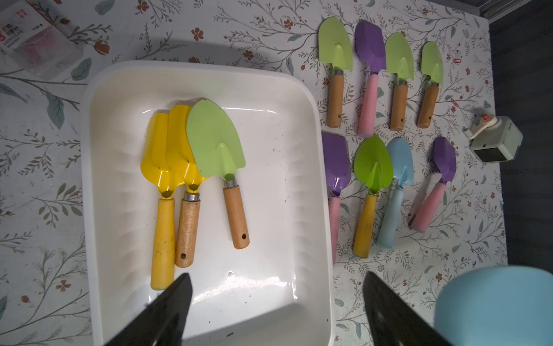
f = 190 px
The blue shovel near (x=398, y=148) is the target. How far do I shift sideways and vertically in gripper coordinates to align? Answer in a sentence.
The alignment correction needed for the blue shovel near (x=398, y=148) in the end effector's frame is 9.3 inches right and 1.6 inches down.
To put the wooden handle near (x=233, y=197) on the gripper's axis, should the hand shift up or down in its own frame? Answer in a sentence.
To aim directly at the wooden handle near (x=233, y=197), the end effector must shift, in its own frame, down.
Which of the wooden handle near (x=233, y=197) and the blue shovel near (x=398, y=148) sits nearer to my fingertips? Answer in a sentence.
Weighing the wooden handle near (x=233, y=197) against the blue shovel near (x=398, y=148), the one closer to the hand is the wooden handle.
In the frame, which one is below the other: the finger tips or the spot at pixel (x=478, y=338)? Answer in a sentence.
In the frame, the spot at pixel (x=478, y=338) is below the finger tips.
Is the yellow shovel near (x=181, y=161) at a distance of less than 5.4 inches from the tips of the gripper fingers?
no
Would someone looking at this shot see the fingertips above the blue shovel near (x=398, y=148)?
No.
